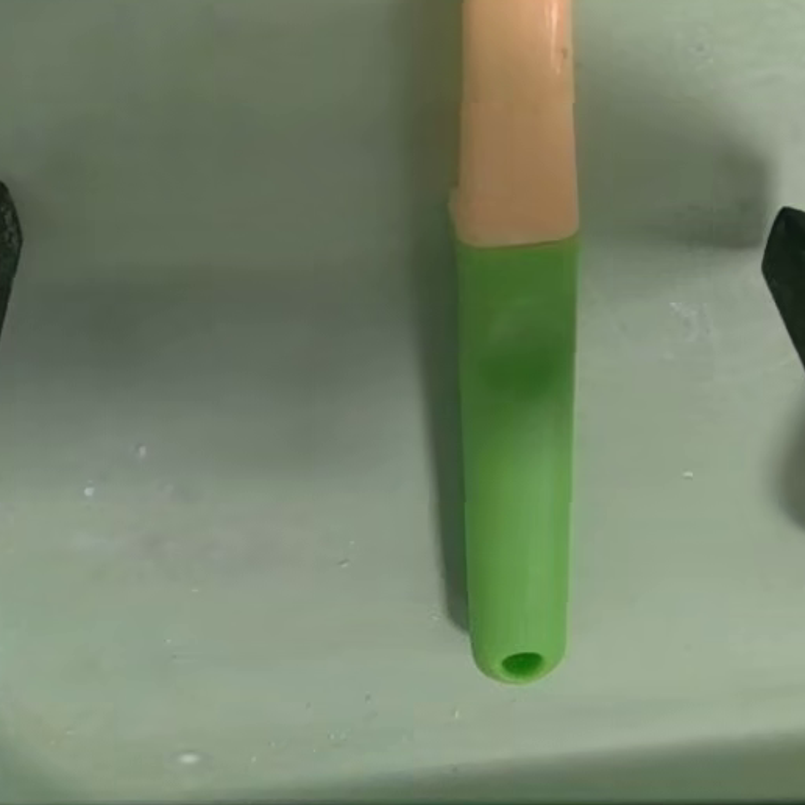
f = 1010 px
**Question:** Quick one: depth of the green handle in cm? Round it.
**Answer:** 11

